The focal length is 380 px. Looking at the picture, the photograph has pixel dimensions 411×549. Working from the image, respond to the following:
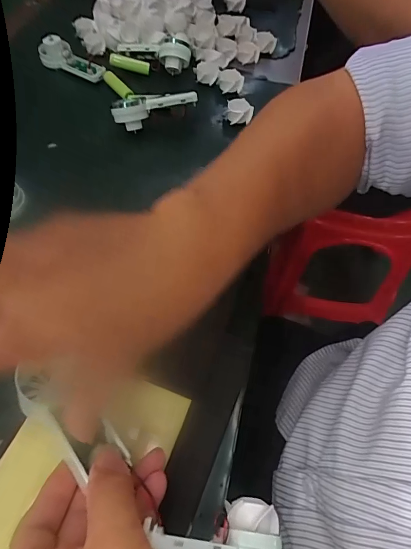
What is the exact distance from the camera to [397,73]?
0.25 metres

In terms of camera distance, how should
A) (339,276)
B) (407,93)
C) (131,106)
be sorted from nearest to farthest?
1. (407,93)
2. (131,106)
3. (339,276)

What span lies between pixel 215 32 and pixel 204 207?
1.291 feet

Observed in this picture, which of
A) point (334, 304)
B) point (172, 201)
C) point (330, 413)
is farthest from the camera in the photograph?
point (334, 304)

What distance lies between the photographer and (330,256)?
1.10 metres

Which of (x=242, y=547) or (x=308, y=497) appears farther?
(x=308, y=497)

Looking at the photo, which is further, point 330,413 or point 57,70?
point 57,70

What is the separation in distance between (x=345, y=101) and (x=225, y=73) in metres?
0.24

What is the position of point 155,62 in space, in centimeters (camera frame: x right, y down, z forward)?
(-6.2, -26.5, 47.1)

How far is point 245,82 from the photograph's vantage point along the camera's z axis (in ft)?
1.57

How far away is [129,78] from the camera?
0.48 metres

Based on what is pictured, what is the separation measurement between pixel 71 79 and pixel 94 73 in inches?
1.45

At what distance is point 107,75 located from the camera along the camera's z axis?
46.2cm

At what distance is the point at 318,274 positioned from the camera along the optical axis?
117.0 cm

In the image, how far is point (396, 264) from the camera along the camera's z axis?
2.757ft

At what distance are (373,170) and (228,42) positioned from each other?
0.32 m

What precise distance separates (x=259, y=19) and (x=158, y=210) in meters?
0.53

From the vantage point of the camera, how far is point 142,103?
40.1 cm

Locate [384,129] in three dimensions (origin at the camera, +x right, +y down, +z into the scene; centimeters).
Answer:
(12.3, -9.9, 25.8)

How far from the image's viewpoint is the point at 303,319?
105.1cm

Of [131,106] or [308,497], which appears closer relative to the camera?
[308,497]

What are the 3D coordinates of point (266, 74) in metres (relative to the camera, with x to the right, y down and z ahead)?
(0.079, -0.260, 0.491)

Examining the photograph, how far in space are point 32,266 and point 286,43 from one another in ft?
1.69
